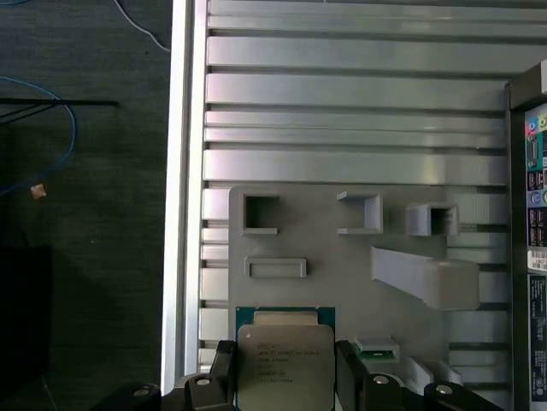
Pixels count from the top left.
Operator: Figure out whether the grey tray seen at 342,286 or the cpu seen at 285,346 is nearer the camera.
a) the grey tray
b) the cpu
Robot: b)
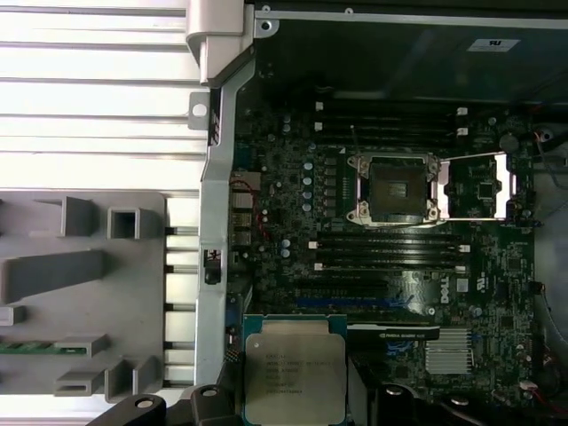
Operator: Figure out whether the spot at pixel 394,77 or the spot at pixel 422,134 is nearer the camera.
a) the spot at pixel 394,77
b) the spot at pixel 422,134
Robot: a)
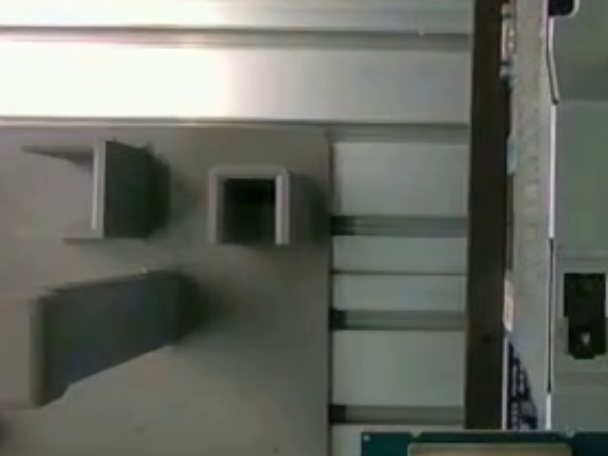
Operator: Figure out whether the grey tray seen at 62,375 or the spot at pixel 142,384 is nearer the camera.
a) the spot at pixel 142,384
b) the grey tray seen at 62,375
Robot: b)
